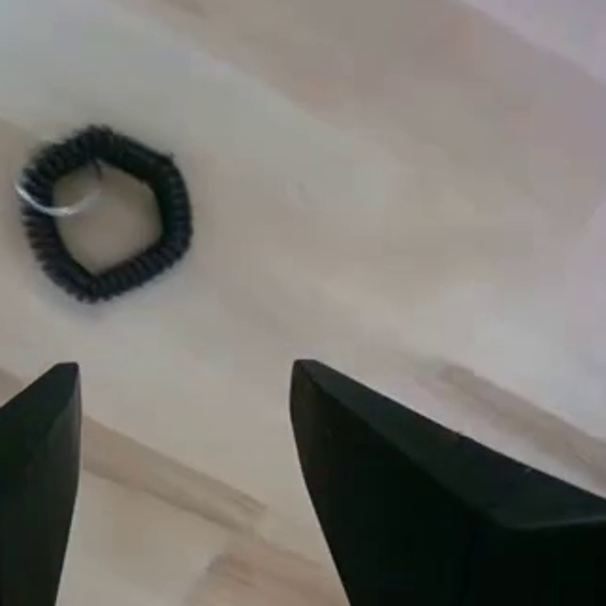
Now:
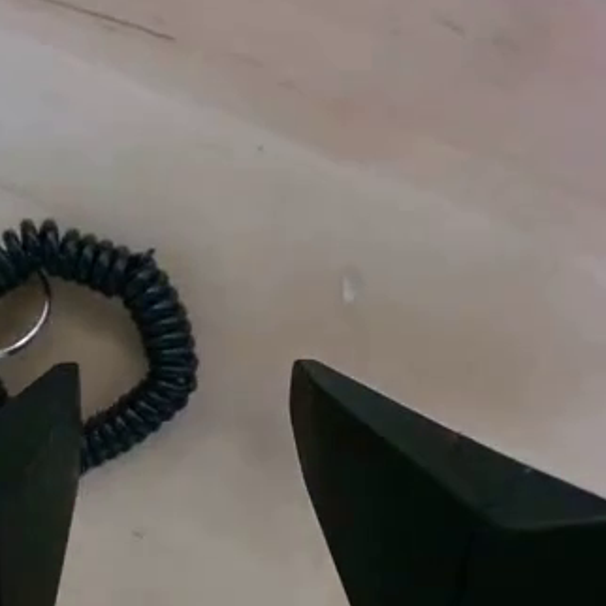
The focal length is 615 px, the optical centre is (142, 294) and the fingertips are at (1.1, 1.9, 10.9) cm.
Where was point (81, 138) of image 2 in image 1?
[132, 69]
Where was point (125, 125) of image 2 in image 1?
[164, 64]
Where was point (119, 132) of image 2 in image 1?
[159, 69]
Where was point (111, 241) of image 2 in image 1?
[147, 145]
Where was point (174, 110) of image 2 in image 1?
[198, 58]
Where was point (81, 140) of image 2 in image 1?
[132, 71]
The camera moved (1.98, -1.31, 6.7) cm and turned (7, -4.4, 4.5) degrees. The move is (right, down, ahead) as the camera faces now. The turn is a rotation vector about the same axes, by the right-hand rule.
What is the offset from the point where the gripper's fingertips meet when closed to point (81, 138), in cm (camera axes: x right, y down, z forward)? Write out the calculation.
Same point in image 1: (132, 69)
Lens distortion: small
Corrected for the turn = (132, 69) rotated by (-7, 4.4, -4.5) degrees = (165, 150)
Parallax in x = 165 - 81 = 84 px
Pixels from centre = 165 - 142 = 23 px
Depth = (focal length * move right - pixels from centre * move ahead) / parallax = (615 * 1.98 - 23 * 6.7) / 84 = (1217.7 - 154.1) / 84 = 1063.6 / 84 = 12.7 cm
Right of the camera = (x - centre x) * depth / focal length = (81 - 142) * 12.7 / 615 = -1.3 cm
Down from the camera = (y - centre y) * depth / focal length = (138 - 294) * 12.7 / 615 = -3.2 cm
Offset = (right, down, depth) - fingertips = (-1.3, -3.2, 12.7) - (1.1, 1.9, 10.9) = (-2.4, -5.1, 1.8) cm
Would closing now pinch that exact spot? no
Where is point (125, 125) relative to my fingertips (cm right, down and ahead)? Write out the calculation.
Same point in image 1: (164, 64)
Lens distortion: small
Corrected for the turn = (164, 64) rotated by (-7, 4.4, -4.5) degrees = (195, 143)
Parallax in x = 195 - 125 = 70 px
Pixels from centre = 195 - 142 = 53 px
Depth = (focal length * move right - pixels from centre * move ahead) / parallax = (615 * 1.98 - 53 * 6.7) / 70 = (1217.7 - 355.1) / 70 = 862.6 / 70 = 12.3 cm
Right of the camera = (x - centre x) * depth / focal length = (125 - 142) * 12.3 / 615 = -0.3 cm
Down from the camera = (y - centre y) * depth / focal length = (125 - 294) * 12.3 / 615 = -3.4 cm
Offset = (right, down, depth) - fingertips = (-0.3, -3.4, 12.3) - (1.1, 1.9, 10.9) = (-1.4, -5.3, 1.4) cm
Would closing now pinch that exact spot? no
